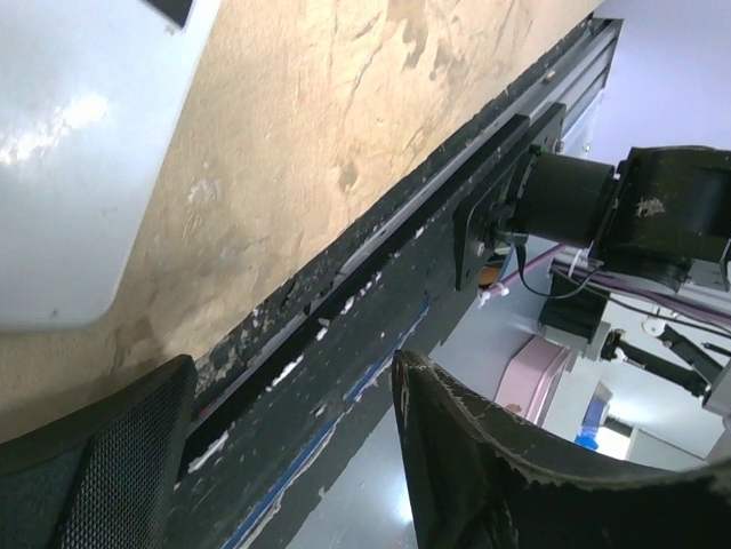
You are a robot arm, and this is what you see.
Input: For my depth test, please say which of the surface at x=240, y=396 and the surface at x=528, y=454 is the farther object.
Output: The surface at x=240, y=396
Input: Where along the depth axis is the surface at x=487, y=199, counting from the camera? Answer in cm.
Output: 32.6 cm
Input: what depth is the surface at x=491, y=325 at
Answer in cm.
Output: 51.0 cm
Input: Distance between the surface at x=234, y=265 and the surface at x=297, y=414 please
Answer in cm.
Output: 9.4 cm
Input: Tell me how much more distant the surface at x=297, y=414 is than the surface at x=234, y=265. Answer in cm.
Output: 6.5 cm
